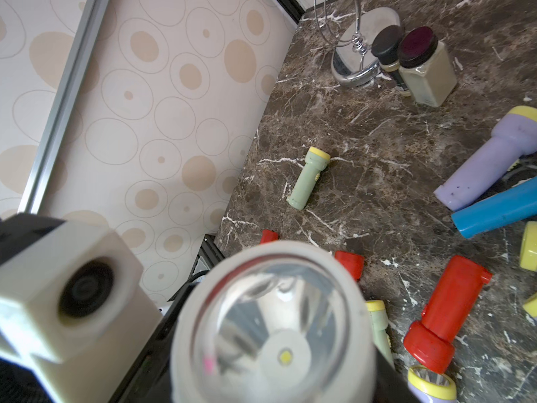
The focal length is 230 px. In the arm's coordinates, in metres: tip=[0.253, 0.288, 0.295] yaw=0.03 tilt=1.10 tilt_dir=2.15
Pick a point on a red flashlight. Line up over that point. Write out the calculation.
Red flashlight: pixel (432, 333)
Where the gripper would land: (437, 314)
Error right in the image ≈ -0.010 m
Error up in the image ≈ -0.020 m
Image right, in the arm's axes = (cos(yaw), sin(yaw)) = (cos(0.03), sin(0.03)) = (1.000, 0.030)
Image up, in the arm's axes = (-sin(yaw), cos(yaw)) = (-0.030, 1.000)
Move = error right · image right + error up · image up = -0.010 · (1.000, 0.030) + (-0.020) · (-0.030, 1.000) = (-0.009, -0.020) m
Target = tip + move = (0.253, 0.288) + (-0.009, -0.020) = (0.244, 0.268) m
Distance to move = √((-0.009)² + (-0.020)²) = 0.022 m
Lined up already (within 0.02 m)? 0.022 ≥ 0.02, so no
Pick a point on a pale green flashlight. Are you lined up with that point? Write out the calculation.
Pale green flashlight: pixel (318, 158)
Where the gripper would land: (437, 314)
Error right in the image ≈ -0.140 m
Error up in the image ≈ 0.248 m
Image right, in the arm's axes = (cos(yaw), sin(yaw)) = (cos(0.03), sin(0.03)) = (1.000, 0.030)
Image up, in the arm's axes = (-sin(yaw), cos(yaw)) = (-0.030, 1.000)
Move = error right · image right + error up · image up = -0.140 · (1.000, 0.030) + 0.248 · (-0.030, 1.000) = (-0.147, 0.244) m
Target = tip + move = (0.253, 0.288) + (-0.147, 0.244) = (0.106, 0.532) m
Distance to move = √((-0.147)² + 0.244²) = 0.285 m
Lined up (within 0.02 m)? 0.285 ≥ 0.02, so no
